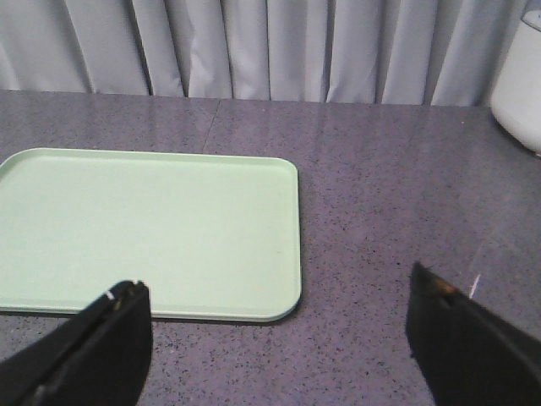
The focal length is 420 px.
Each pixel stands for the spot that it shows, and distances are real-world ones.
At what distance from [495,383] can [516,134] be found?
2.052 feet

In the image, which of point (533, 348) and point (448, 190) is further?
point (448, 190)

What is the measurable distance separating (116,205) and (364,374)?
1.050 ft

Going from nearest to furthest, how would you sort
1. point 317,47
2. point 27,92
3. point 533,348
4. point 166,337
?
point 533,348 < point 166,337 < point 317,47 < point 27,92

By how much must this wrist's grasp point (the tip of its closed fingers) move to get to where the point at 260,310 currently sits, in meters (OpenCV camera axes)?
(-0.009, 0.071, 0.247)

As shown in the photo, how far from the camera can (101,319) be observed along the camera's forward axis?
0.090 m

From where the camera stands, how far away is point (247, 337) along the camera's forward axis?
345 millimetres

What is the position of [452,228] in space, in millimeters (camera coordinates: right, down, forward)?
(205, 40, 465)

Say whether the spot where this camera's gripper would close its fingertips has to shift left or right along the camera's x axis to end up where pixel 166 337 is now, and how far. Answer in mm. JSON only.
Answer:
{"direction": "left", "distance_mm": 86}

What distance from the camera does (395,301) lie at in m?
0.379

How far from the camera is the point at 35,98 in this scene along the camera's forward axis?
729 mm

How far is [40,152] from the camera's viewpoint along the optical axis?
56.1 cm

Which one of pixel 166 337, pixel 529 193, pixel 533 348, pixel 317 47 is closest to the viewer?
pixel 533 348

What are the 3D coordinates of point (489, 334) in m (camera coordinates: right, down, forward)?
(0.042, 0.027, 0.080)

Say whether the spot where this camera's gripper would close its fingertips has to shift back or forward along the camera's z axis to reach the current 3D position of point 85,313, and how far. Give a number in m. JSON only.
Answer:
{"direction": "back", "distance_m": 0.024}

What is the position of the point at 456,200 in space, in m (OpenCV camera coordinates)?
(0.229, 0.009, 0.509)

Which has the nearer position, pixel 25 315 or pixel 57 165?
pixel 25 315

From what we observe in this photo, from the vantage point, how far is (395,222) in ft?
1.547

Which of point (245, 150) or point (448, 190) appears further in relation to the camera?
point (245, 150)

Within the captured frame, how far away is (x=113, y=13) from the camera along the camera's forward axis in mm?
667

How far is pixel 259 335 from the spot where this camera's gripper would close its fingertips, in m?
0.246

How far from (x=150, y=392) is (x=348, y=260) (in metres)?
0.217

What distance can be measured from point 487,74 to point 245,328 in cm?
61.4

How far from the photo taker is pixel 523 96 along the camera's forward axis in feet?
1.893

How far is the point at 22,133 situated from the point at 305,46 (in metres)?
0.460

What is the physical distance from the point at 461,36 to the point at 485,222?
34.6 cm

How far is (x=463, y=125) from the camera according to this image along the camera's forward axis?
0.680 metres
